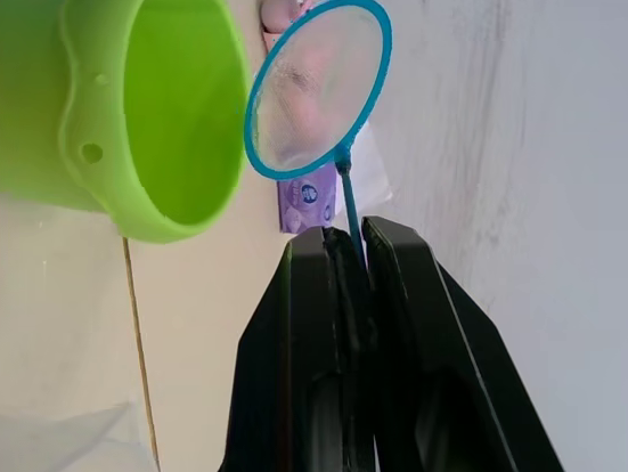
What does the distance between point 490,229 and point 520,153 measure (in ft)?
0.388

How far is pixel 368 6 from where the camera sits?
165mm

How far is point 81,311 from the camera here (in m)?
0.202

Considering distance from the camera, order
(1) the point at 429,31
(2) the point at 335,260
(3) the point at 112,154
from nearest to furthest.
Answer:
(2) the point at 335,260
(3) the point at 112,154
(1) the point at 429,31

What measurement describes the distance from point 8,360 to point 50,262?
0.133 feet

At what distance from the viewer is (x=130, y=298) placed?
23.4cm

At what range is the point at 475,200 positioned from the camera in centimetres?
65.7

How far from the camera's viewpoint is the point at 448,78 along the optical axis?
580 millimetres

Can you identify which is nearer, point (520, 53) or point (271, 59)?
point (271, 59)

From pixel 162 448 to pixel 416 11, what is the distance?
54.6 centimetres

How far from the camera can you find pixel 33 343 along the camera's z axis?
179 millimetres

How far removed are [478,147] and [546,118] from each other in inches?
3.70

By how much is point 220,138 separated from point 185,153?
1.8cm

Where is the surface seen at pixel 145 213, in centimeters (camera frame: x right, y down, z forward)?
(-5.4, -0.7, 14.2)

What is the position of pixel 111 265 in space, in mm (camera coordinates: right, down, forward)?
(-99, 14, 216)

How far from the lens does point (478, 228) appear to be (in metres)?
0.670

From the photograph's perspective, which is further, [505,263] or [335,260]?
[505,263]

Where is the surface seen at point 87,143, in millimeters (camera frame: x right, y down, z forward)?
(-65, -27, 127)

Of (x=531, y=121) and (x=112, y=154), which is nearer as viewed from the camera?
(x=112, y=154)

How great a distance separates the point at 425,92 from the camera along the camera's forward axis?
0.588 m

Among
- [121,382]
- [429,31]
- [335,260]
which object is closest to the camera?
[335,260]

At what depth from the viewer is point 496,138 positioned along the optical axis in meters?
0.626

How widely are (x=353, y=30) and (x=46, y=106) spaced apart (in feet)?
0.358
